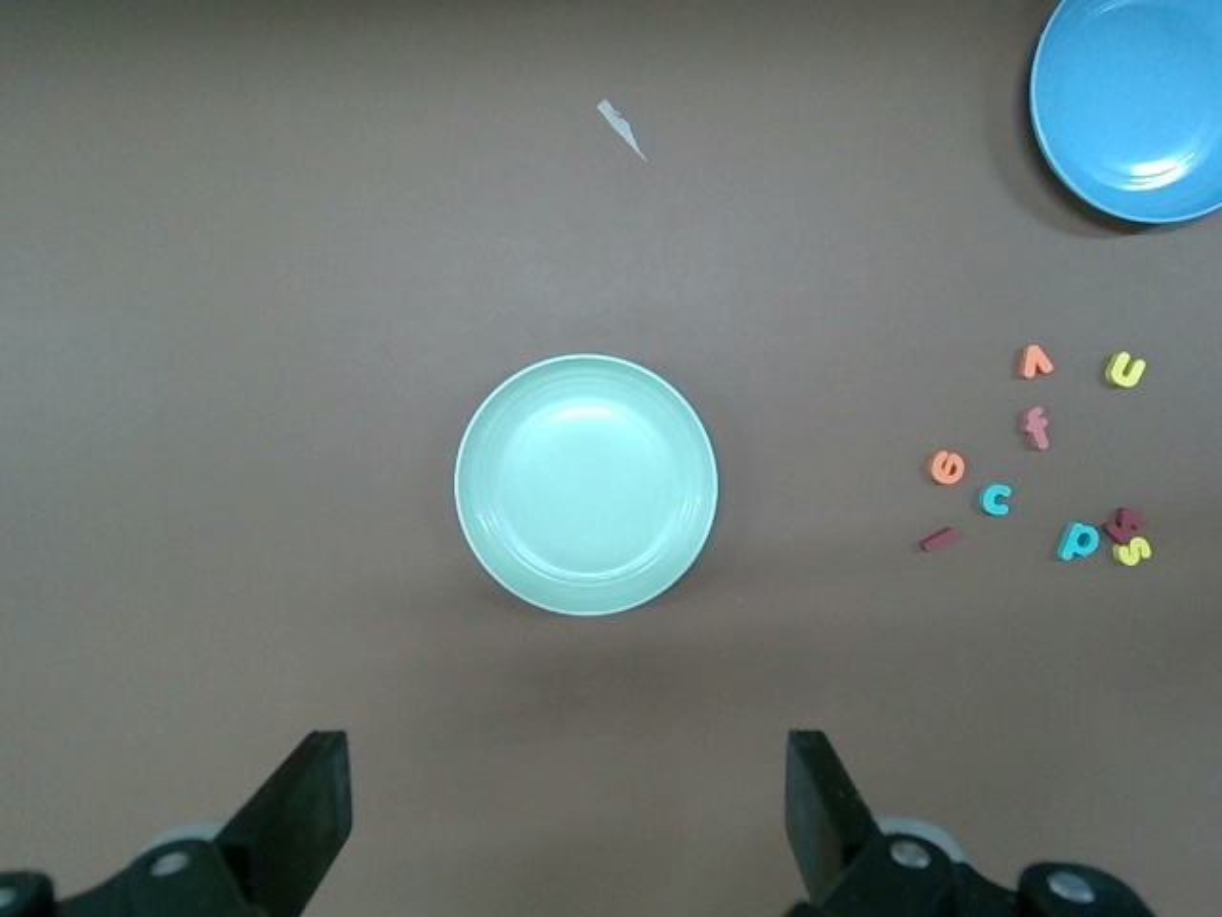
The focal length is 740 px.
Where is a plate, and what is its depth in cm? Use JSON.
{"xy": [587, 469], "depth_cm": 57.3}
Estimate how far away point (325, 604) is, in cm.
58.8
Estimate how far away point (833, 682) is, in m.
0.598
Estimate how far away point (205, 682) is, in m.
0.592
